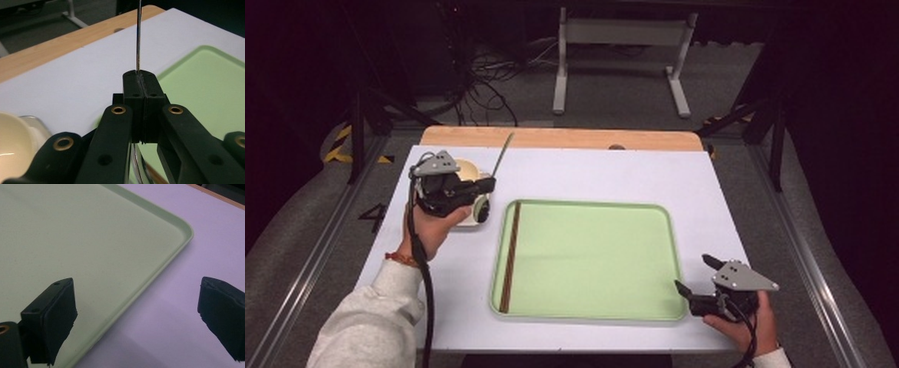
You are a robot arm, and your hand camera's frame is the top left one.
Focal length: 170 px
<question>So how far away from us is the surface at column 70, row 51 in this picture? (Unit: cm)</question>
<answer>Roughly 41.2 cm</answer>
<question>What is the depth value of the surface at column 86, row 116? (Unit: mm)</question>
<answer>Roughly 272 mm</answer>
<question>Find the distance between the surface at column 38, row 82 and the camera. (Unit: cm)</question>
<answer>Roughly 31.2 cm</answer>
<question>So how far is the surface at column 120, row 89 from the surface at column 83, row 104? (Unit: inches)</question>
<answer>Roughly 2.9 in</answer>
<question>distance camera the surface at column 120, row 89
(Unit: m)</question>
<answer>Roughly 0.315 m</answer>
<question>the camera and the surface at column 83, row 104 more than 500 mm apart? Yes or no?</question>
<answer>No</answer>
